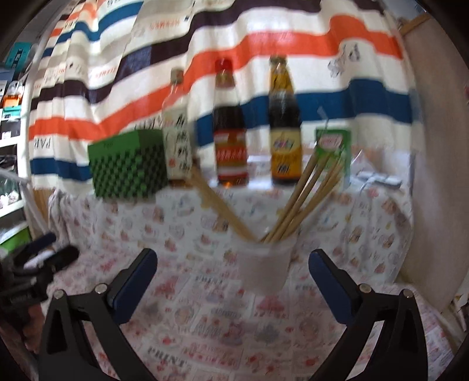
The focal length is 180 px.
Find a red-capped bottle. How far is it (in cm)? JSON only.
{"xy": [228, 119], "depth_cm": 29.9}
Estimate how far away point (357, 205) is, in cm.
26.9
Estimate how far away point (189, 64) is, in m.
0.313
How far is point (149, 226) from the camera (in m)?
0.355
